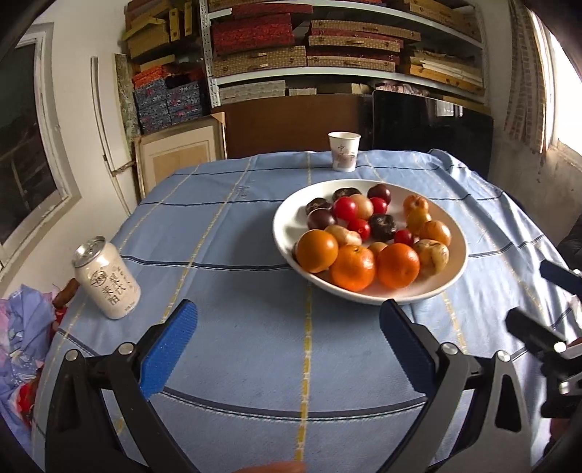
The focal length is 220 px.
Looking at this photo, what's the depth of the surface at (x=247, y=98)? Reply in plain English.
I'd estimate 1.133 m.

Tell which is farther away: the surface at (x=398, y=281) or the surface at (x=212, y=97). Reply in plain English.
The surface at (x=212, y=97) is further.

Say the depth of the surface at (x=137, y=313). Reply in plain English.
It's roughly 0.217 m from the lens.

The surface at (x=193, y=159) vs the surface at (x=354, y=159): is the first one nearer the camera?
no

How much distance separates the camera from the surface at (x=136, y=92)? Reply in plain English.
Depth: 1.043 m.

